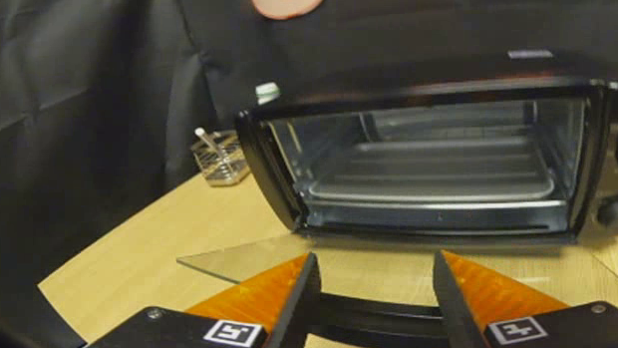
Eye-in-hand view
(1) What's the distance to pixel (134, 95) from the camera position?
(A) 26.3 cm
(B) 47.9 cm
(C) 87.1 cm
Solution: C
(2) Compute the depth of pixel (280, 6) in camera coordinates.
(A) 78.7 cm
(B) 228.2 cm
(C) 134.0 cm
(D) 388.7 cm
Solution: A
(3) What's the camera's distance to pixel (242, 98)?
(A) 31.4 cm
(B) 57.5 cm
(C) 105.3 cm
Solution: C
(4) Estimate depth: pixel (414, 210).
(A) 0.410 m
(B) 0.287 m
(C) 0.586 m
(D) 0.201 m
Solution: B
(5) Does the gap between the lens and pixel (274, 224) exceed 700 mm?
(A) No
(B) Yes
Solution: A
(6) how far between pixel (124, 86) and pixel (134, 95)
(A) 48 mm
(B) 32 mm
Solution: A
